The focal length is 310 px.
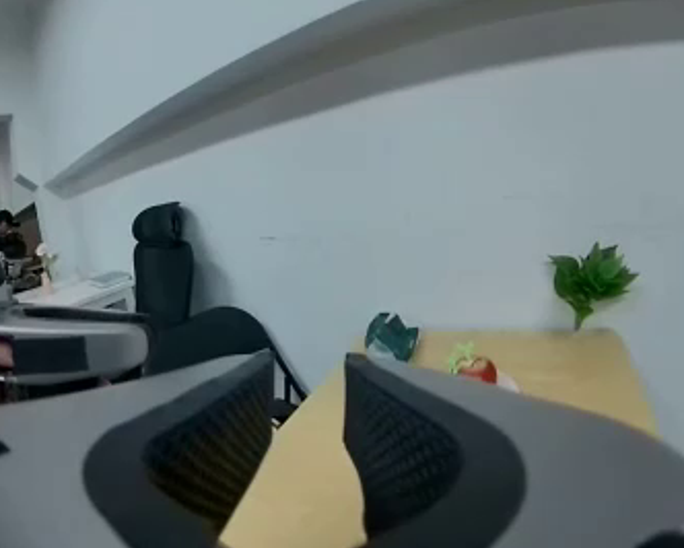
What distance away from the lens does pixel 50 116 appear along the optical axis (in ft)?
4.77

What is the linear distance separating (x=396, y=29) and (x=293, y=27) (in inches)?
9.84

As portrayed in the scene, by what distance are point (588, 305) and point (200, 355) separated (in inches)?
41.35

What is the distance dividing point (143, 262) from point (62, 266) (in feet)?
6.06

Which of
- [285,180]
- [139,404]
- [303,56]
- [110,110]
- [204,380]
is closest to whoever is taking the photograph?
[139,404]

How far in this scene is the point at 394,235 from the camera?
0.79 metres

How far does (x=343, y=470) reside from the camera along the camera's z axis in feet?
1.55

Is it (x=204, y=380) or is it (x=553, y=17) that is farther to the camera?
(x=553, y=17)

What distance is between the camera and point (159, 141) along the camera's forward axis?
1.13 metres

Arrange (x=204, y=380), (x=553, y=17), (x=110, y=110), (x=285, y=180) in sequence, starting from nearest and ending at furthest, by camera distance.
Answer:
(x=204, y=380)
(x=553, y=17)
(x=285, y=180)
(x=110, y=110)

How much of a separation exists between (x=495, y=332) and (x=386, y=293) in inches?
11.51

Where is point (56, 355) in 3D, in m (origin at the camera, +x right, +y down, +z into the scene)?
(-0.147, 0.052, 0.128)

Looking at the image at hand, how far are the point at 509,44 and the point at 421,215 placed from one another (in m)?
0.43

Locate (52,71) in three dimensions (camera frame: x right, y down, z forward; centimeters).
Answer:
(-200.9, -130.7, 130.0)

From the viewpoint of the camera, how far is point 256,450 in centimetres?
10.0

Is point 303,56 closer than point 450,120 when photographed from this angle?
No

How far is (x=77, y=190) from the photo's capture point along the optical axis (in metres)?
1.81

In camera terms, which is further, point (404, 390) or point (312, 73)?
point (312, 73)

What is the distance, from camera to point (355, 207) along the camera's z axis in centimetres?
81.2

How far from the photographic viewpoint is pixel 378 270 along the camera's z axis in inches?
33.28

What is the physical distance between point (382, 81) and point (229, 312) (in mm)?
884

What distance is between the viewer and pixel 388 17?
21.44 inches

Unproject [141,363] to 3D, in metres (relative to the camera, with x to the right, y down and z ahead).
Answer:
(-0.118, 0.059, 0.167)
